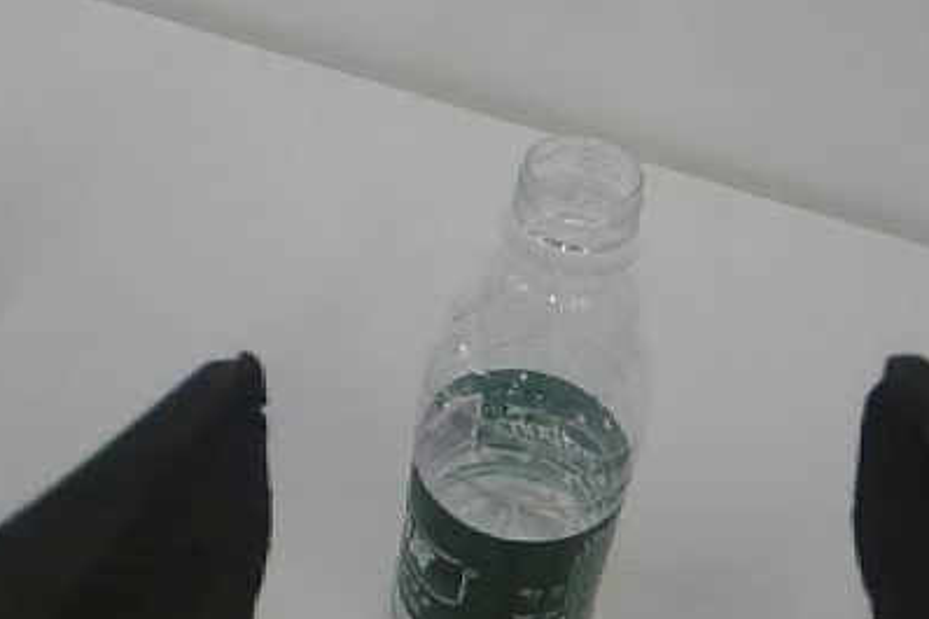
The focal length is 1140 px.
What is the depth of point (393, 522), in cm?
37.8
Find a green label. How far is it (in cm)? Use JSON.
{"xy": [505, 603], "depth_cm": 29.8}
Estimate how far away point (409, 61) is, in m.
0.614
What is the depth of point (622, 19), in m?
0.566
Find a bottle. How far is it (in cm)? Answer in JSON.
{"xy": [531, 388], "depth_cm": 27.6}
